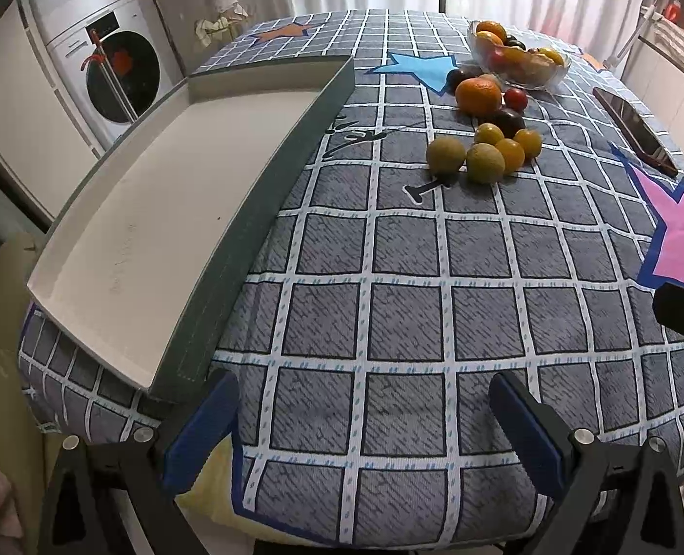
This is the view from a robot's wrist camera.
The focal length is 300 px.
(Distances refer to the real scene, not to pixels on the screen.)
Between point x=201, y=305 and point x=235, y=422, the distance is 0.054 m.
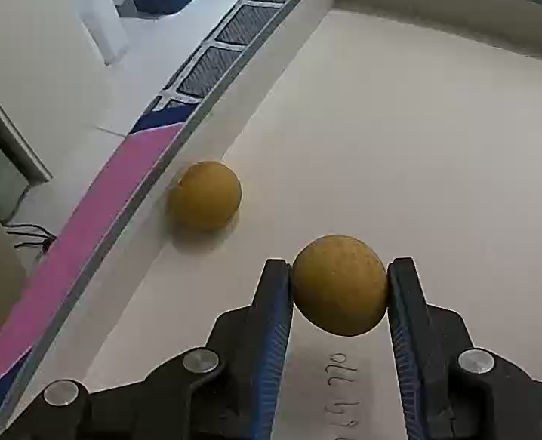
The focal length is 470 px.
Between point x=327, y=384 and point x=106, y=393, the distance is 0.090 m.
